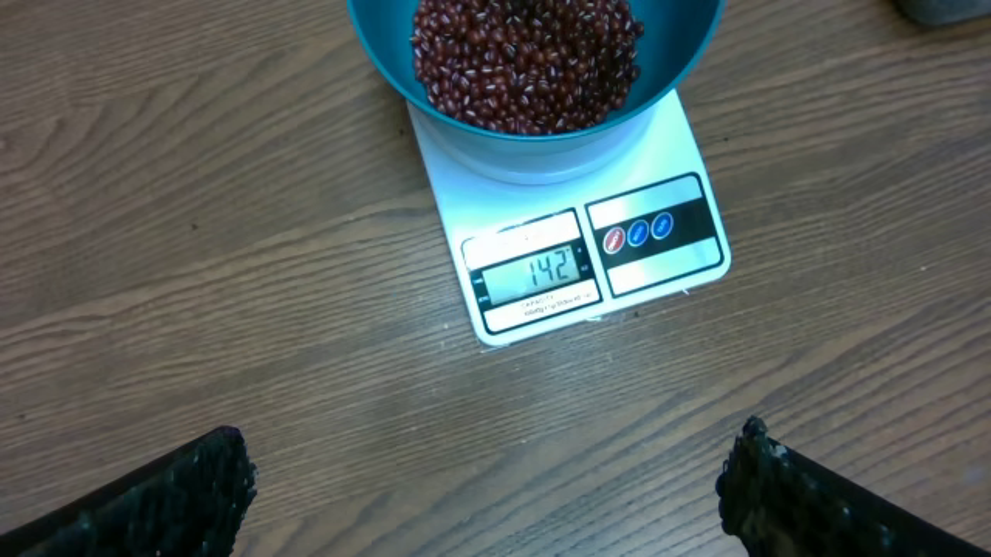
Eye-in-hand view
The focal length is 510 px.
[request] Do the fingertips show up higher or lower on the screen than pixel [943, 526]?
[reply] In the shot, the fingertips appear higher than pixel [943, 526].
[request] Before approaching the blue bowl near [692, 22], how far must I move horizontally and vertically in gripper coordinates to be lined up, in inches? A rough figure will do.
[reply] Right 4 inches, up 3 inches.
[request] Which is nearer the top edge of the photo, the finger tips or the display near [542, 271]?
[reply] The display near [542, 271] is closer to the top edge than the finger tips.
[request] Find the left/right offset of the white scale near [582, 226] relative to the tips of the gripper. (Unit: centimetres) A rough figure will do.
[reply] Right 5 centimetres.
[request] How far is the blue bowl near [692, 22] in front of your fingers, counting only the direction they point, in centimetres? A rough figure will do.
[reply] 19 centimetres.
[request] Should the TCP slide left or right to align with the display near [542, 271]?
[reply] Right.
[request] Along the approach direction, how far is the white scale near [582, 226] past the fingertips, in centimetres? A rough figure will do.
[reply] 20 centimetres.
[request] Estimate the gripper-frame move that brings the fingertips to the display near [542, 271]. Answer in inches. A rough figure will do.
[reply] Right 1 inch, down 2 inches, forward 7 inches.
